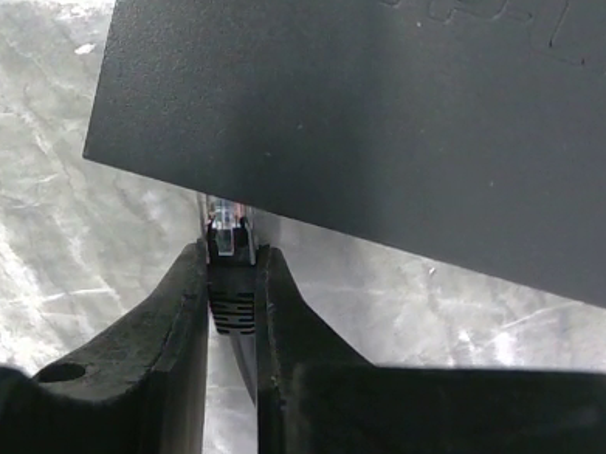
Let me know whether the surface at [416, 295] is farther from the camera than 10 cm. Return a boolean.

True

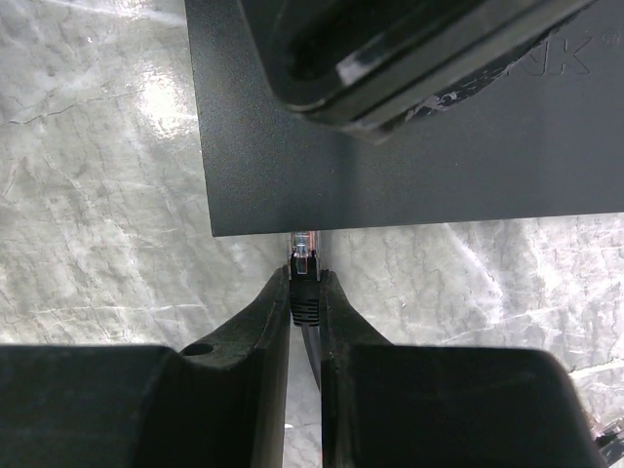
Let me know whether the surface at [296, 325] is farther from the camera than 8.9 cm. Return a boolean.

True

